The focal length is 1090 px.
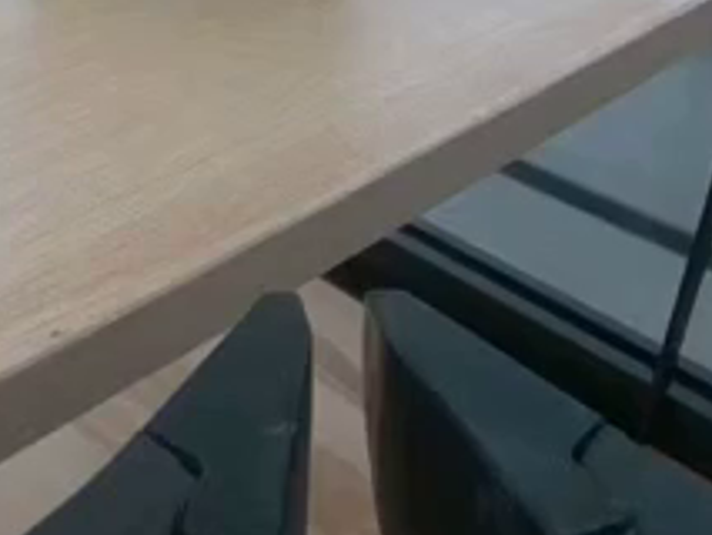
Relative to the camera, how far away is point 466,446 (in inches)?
3.11

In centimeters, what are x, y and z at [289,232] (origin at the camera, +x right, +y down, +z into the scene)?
(-0.9, -0.5, 14.2)

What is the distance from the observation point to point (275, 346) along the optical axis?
0.092 m

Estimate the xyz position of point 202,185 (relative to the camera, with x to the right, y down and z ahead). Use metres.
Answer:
(-0.021, -0.011, 0.145)

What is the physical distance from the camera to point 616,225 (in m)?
1.925

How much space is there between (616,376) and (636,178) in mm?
1793

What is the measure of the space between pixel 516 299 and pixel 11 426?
0.254 metres

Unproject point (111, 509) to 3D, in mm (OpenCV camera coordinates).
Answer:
(-14, 14, 64)

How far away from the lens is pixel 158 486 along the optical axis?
0.067 metres

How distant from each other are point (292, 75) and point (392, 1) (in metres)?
0.038

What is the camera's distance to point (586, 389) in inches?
13.26

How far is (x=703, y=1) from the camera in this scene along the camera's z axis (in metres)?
0.216

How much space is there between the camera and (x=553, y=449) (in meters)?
0.075

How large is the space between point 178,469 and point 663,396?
0.277 meters

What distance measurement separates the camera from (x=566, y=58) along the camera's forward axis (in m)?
0.189

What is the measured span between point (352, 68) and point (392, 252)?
0.197 metres

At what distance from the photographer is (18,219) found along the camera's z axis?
0.441 feet
